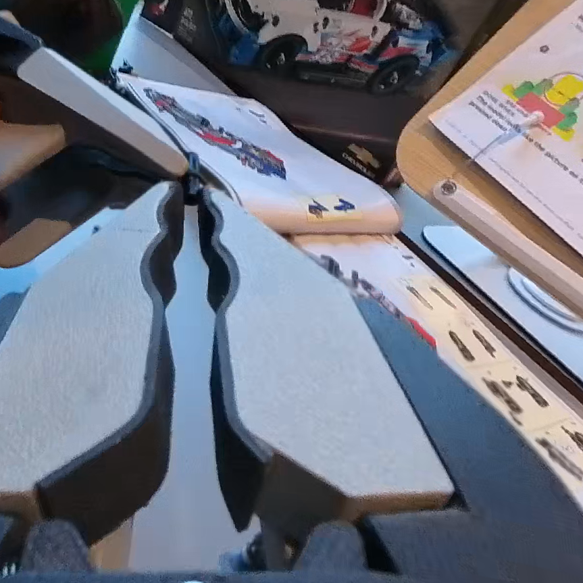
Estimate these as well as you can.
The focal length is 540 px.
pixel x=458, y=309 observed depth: 47.4 centimeters
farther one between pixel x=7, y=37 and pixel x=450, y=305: pixel x=450, y=305
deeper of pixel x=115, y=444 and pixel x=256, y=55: pixel x=256, y=55
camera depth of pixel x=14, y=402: 7.1 centimeters
